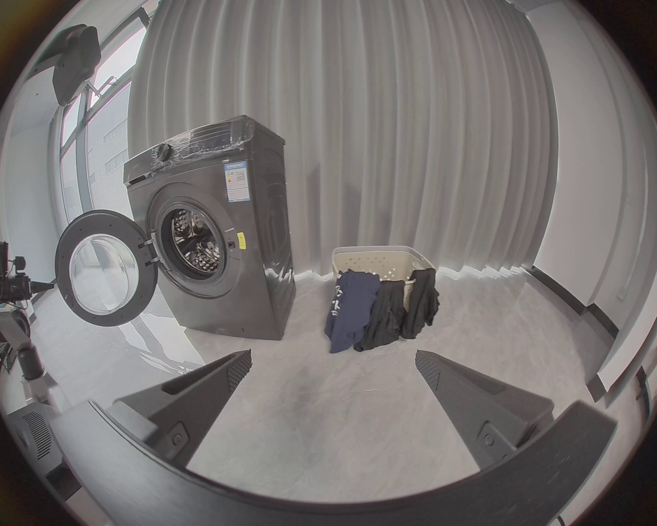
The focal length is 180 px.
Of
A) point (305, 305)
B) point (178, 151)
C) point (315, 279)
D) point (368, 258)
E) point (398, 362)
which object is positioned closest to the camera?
point (178, 151)

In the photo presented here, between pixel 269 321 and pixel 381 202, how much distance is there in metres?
0.883

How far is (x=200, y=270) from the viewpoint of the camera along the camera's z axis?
66.6 centimetres

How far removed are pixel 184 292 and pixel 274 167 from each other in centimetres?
64.9

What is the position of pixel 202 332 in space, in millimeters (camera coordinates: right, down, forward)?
(-646, 357, 759)

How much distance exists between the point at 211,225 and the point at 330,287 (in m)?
0.789

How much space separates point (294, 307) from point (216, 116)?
1187 millimetres

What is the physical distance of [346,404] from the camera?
1.644 feet

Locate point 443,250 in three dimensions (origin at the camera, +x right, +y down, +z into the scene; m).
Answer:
(0.799, -0.084, 1.108)

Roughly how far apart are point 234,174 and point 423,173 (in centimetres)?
98.5

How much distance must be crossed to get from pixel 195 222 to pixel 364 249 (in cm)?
90.0

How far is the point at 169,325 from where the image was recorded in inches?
30.17

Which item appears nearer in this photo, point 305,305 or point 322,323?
point 322,323

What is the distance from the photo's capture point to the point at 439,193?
971 mm

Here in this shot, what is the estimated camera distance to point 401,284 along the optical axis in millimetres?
594

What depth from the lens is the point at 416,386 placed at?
537 millimetres

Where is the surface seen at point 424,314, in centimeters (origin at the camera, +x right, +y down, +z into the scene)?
(35.2, 19.2, 59.8)

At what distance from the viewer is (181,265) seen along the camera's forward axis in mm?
624

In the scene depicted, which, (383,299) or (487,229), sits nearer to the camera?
(383,299)

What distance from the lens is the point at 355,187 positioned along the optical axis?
0.964 m

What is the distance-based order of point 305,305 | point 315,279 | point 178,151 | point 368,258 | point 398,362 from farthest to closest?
point 315,279
point 305,305
point 368,258
point 398,362
point 178,151

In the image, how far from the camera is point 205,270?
0.678 metres

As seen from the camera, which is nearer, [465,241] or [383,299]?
[383,299]
